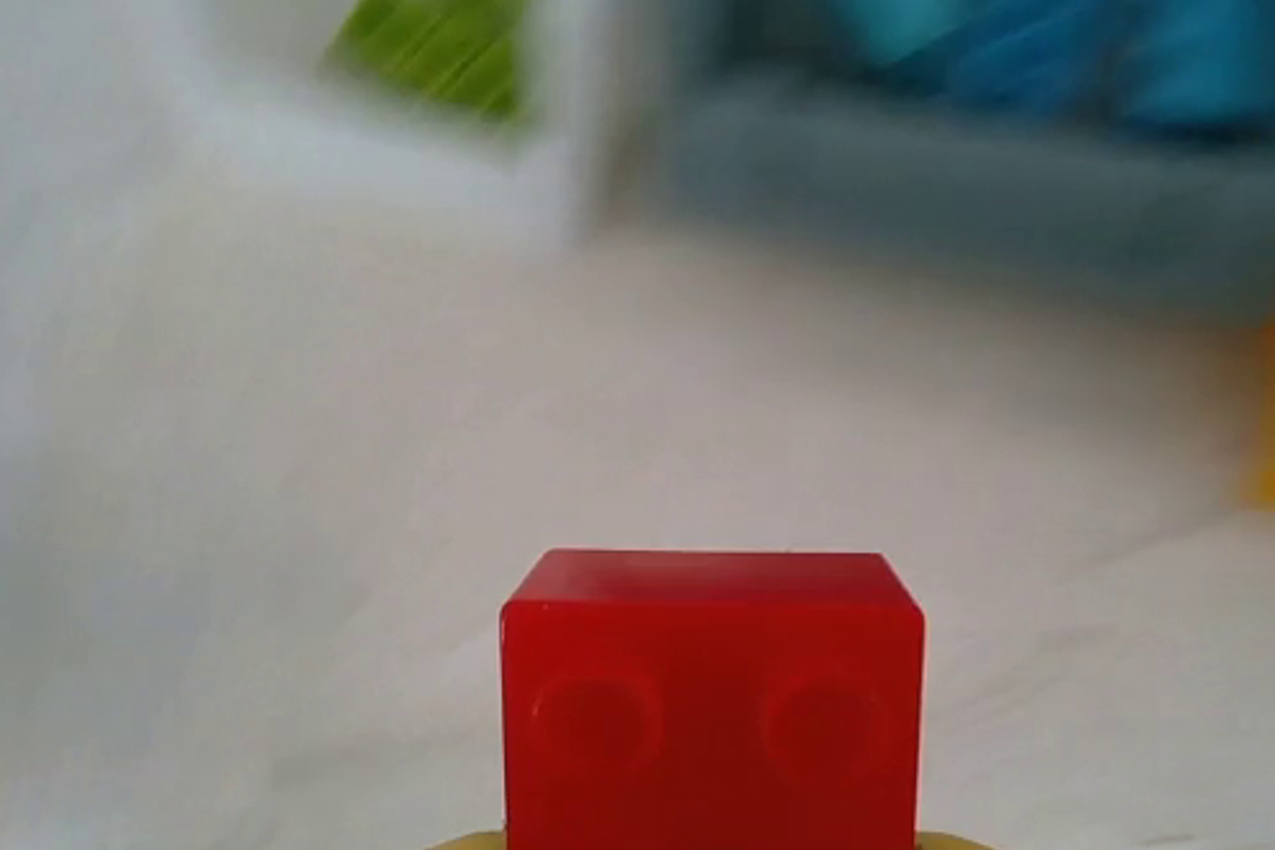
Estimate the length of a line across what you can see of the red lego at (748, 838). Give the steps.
Real size ~ 3.1 cm
Edges: (508, 838), (912, 838)
Size in pixels = 912 - 508 = 404 px
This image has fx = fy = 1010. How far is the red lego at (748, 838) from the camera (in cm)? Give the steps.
Distance = focal length * real size / size in pixels = 1010 * 3.1 / 404 = 7.8 cm
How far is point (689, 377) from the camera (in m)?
0.29
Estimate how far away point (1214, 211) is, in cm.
21.7
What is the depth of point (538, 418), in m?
0.29
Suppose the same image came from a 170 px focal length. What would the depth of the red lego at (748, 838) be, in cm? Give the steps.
Distance = focal length * real size / size in pixels = 170 * 3.1 / 404 = 1.3 cm
